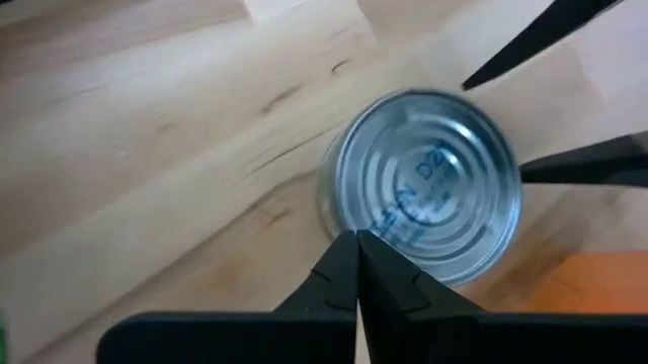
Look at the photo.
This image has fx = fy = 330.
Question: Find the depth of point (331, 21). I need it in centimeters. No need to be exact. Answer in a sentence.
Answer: Point (331, 21) lies at roughly 17 cm from the camera.

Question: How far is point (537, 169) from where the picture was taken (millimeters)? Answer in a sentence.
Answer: The distance between the lens and point (537, 169) is 148 mm.

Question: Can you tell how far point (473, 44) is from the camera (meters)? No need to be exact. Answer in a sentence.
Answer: From where the picture was taken, point (473, 44) is about 0.18 m away.

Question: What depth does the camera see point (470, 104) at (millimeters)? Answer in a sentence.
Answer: The distance between the lens and point (470, 104) is 135 mm.

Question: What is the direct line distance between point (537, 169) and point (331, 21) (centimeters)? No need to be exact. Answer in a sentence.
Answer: As the crow flies, point (537, 169) to point (331, 21) is 12 cm.

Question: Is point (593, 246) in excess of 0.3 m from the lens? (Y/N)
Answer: N

